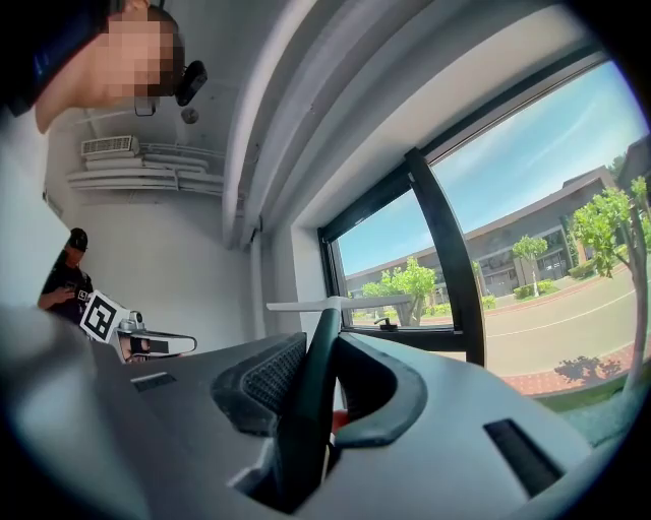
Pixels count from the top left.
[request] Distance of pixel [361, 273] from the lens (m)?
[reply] 1.117 m
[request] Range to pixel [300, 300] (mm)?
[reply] 1106 mm
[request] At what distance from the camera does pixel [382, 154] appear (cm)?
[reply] 65.9 cm
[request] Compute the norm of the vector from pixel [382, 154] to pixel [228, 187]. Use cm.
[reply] 102.1 cm
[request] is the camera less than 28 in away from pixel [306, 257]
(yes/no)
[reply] no
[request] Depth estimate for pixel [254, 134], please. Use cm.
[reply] 155.0 cm
